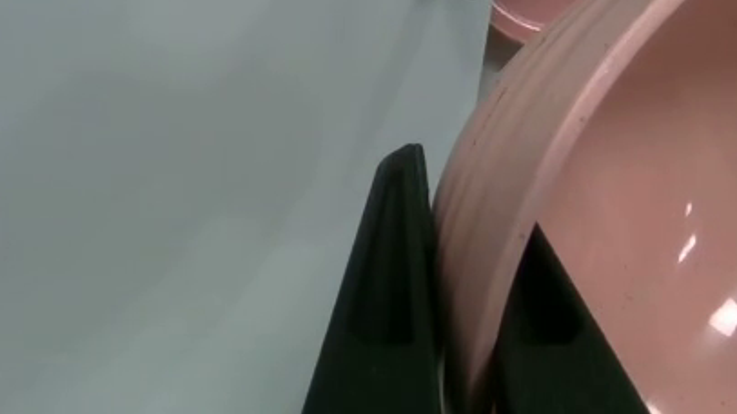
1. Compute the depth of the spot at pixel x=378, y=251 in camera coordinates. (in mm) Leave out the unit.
91
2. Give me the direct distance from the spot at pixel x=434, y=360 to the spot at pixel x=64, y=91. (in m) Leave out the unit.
0.135
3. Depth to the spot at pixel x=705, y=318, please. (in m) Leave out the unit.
0.153
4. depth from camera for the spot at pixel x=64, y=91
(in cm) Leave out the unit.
16.3
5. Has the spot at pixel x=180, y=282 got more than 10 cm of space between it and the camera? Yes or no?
yes
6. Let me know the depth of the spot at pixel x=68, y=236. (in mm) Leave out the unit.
195
